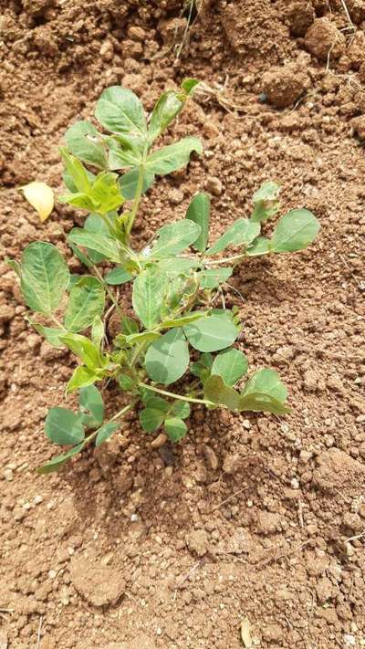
What's the as-the-crow-flies distance from the green leaf at pixel (43, 277) to the spot at pixel (341, 504)?
A) 5.9 centimetres B) 22.8 centimetres C) 44.7 centimetres D) 11.6 centimetres
=> B) 22.8 centimetres
Find the depth of the branching stem at pixel (137, 193).
A) 42.3 centimetres B) 26.9 centimetres
=> A) 42.3 centimetres
Would you say the green leaf at pixel (43, 277) sits under 60 centimetres away from the camera?
A) Yes B) No
=> A) Yes
Pick the nearer of the spot at pixel (341, 504) and the spot at pixel (284, 175).
A) the spot at pixel (284, 175) B) the spot at pixel (341, 504)
=> B) the spot at pixel (341, 504)
How far is the spot at pixel (15, 419) from the branching stem at pixel (137, 193)?
A) 28.3 centimetres B) 17.6 centimetres
=> B) 17.6 centimetres
